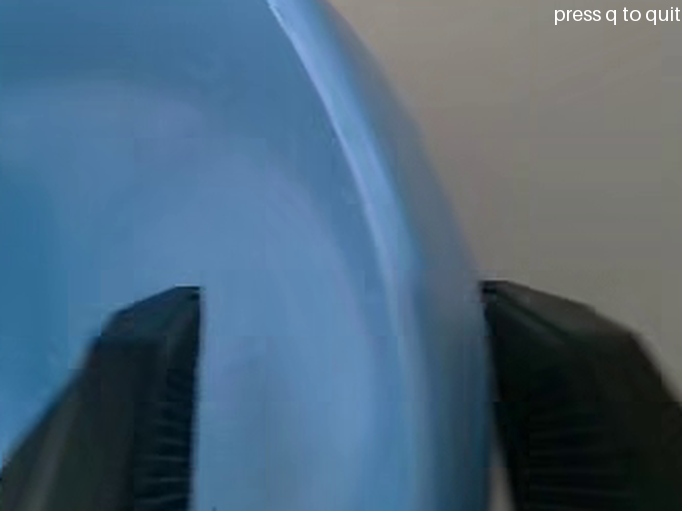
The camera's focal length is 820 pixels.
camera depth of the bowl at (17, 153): 14 centimetres
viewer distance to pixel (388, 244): 7 centimetres
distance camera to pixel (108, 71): 13 centimetres
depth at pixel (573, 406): 7 centimetres
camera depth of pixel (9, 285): 15 centimetres
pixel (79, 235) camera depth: 15 centimetres
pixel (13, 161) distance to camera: 14 centimetres
